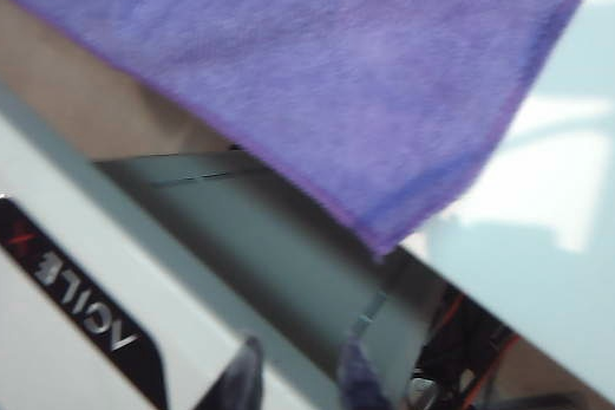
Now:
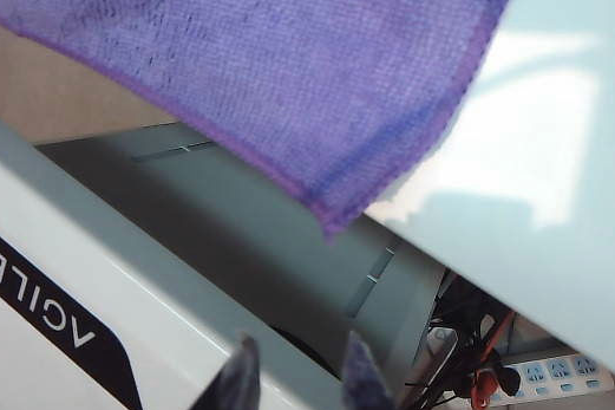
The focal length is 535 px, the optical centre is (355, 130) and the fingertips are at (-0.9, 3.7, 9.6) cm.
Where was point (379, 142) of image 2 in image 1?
[419, 184]
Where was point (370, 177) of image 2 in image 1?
[411, 211]
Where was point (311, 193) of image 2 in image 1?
[359, 221]
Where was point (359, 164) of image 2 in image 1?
[402, 200]
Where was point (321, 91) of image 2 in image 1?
[374, 138]
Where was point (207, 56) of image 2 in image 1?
[281, 100]
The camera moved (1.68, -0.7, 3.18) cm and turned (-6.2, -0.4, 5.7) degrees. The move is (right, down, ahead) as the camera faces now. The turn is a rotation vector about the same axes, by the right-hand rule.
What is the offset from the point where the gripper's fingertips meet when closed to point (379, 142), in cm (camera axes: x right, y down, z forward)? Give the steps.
Match in image 1: (419, 184)
Lens distortion: small
With the camera's turn undone = (419, 184) rotated by (6.2, 0.4, -5.7) degrees = (425, 119)
Disparity in x = 425 - 379 = 46 px
Pixels from centre = 425 - 355 = 70 px
Depth = (focal length · move right - pixels from centre · move ahead) / disparity = (535 · 1.68 - 70 · 3.18) / 46 = (898.8 - 222.6) / 46 = 676.2 / 46 = 14.7 cm
Right of the camera = (x - centre x) · depth / focal length = (379 - 355) · 14.7 / 535 = 0.7 cm
Down from the camera = (y - centre y) · depth / focal length = (142 - 130) · 14.7 / 535 = 0.3 cm
Offset = (right, down, depth) - fingertips = (0.7, 0.3, 14.7) - (-0.9, 3.7, 9.6) = (1.6, -3.4, 5.1) cm
If I closed now, would that point be between the fingertips? no
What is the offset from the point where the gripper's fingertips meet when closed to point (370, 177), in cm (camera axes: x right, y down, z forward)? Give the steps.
Match in image 1: (411, 211)
Lens distortion: small
With the camera's turn undone = (411, 211) rotated by (6.2, 0.4, -5.7) degrees = (419, 147)
Disparity in x = 419 - 370 = 49 px
Pixels from centre = 419 - 355 = 64 px
Depth = (focal length · move right - pixels from centre · move ahead) / disparity = (535 · 1.68 - 64 · 3.18) / 49 = (898.8 - 203.52) / 49 = 695.28 / 49 = 14.2 cm
Right of the camera = (x - centre x) · depth / focal length = (370 - 355) · 14.2 / 535 = 0.4 cm
Down from the camera = (y - centre y) · depth / focal length = (177 - 130) · 14.2 / 535 = 1.2 cm
Offset = (right, down, depth) - fingertips = (0.4, 1.2, 14.2) - (-0.9, 3.7, 9.6) = (1.3, -2.5, 4.6) cm
If I closed now, would that point be between the fingertips? no
